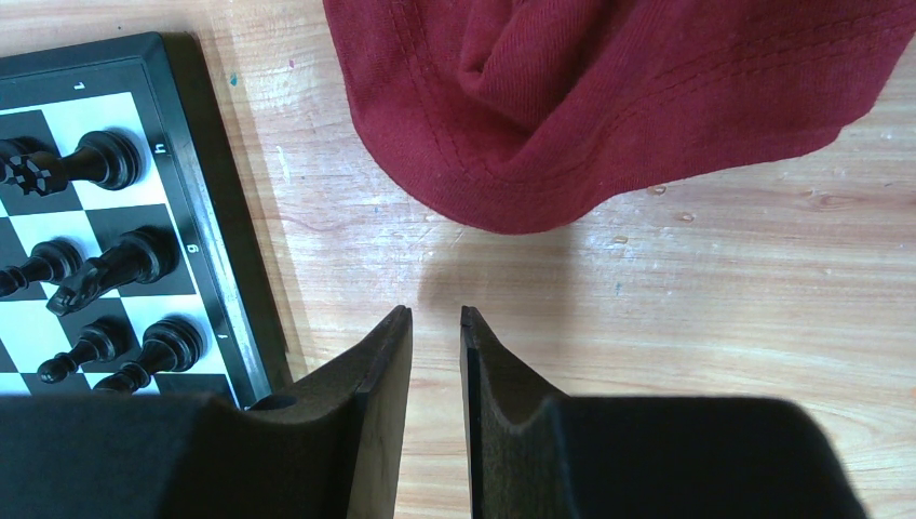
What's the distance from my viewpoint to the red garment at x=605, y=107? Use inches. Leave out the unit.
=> 3.2
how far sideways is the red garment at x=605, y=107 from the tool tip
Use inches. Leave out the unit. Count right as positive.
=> +1.3
